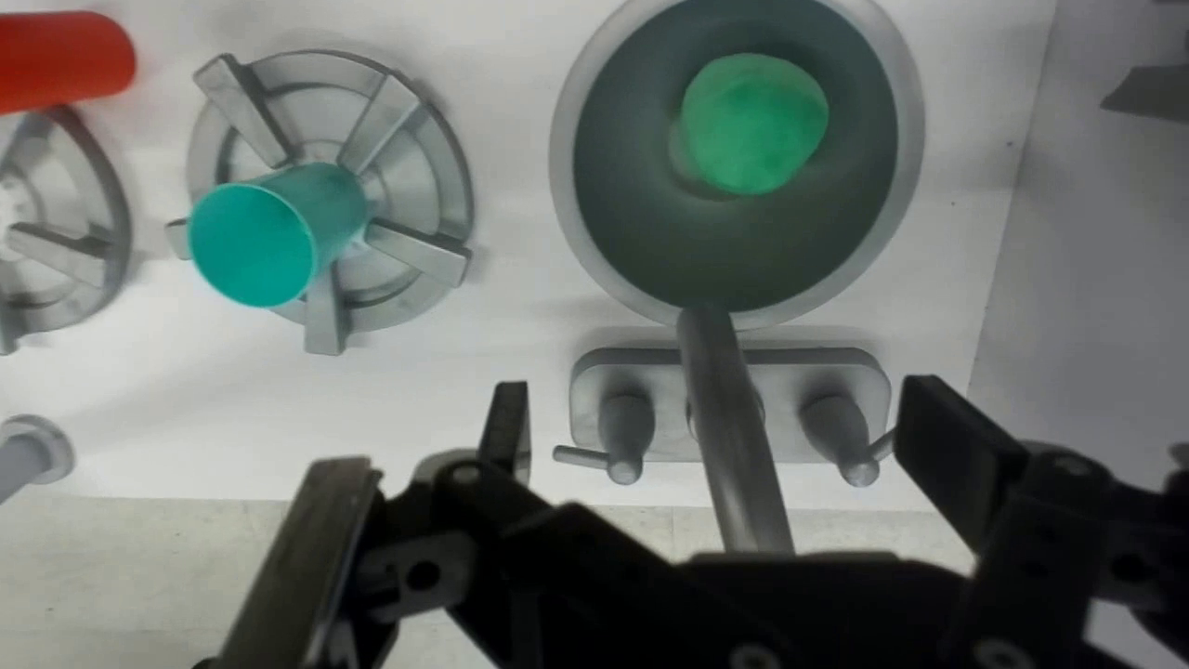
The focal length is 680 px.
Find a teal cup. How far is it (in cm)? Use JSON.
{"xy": [279, 233], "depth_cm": 28.2}
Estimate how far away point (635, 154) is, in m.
0.345
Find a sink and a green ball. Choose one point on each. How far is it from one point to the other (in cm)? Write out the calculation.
Sink: at (909, 121), depth ≈ 31.9 cm
Green ball: at (753, 123), depth ≈ 33.6 cm
Offset in the image plane ≈ 6.9 cm
Depth offset = 33.6 - 31.9 = 1.7 cm
Total distance = √(offset in the image plane² + depth offset²) = √(6.9² + 1.7²) = 7.1 cm
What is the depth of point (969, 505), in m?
0.133
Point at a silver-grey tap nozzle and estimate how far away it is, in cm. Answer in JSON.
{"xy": [739, 456], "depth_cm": 21.6}
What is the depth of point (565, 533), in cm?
9.2
